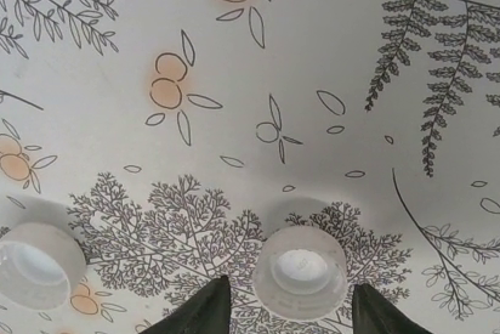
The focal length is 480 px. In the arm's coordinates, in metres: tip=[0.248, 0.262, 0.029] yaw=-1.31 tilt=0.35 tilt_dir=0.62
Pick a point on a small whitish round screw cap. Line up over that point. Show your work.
Small whitish round screw cap: at (300, 276)
Spot straight below the gripper: (296, 265)
Error right in the picture ≈ 0.001 m
Error up in the picture ≈ -0.005 m
Picture right, in the arm's axes = (cos(yaw), sin(yaw)) = (cos(-1.31), sin(-1.31)) = (0.258, -0.966)
Picture up, in the arm's axes = (-sin(yaw), cos(yaw)) = (0.966, 0.258)
Move = error right * picture right + error up * picture up = 0.001 * (0.258, -0.966) + (-0.005) * (0.966, 0.258) = (-0.005, -0.002) m
New position = tip + move = (0.248, 0.262) + (-0.005, -0.002) = (0.243, 0.260) m
Distance to move = sqrt((-0.005)^2 + (-0.002)^2) = 0.005 m
Lined up to begin with (within 0.02 m)? 0.005 < 0.02, so yes
